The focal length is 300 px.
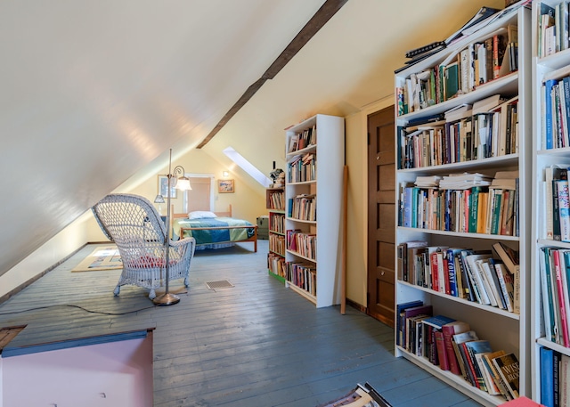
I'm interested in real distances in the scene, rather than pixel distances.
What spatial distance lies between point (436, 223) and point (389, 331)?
120 centimetres

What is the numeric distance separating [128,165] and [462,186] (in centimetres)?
333

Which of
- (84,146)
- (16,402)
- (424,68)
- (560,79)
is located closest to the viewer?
(560,79)

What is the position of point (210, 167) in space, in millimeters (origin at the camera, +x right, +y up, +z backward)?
(-2106, 1009, -8508)

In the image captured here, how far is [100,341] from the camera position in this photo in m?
2.44

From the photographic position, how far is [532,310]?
1354mm

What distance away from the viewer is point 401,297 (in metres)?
2.16

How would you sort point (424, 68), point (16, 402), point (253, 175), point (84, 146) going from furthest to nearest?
point (253, 175) → point (16, 402) → point (424, 68) → point (84, 146)

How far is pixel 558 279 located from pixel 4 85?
6.57 feet

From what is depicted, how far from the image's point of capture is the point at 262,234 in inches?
324

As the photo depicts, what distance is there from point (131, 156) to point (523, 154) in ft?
10.3

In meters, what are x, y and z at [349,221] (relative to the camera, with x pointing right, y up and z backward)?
(0.70, -0.19, -3.25)

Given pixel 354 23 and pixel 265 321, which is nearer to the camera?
pixel 354 23

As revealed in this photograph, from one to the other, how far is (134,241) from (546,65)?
12.0 ft

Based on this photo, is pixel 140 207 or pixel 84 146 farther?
pixel 140 207

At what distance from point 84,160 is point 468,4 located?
8.05 feet

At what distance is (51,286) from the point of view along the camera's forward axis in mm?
3816

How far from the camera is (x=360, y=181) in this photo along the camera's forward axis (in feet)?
10.2

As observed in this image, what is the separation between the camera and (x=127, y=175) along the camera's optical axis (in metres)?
4.35

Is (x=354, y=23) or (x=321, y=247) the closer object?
(x=354, y=23)

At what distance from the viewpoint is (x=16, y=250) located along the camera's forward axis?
2.39 m

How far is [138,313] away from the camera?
2967 mm

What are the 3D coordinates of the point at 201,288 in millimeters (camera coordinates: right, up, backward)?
(-1060, -1077, -3826)
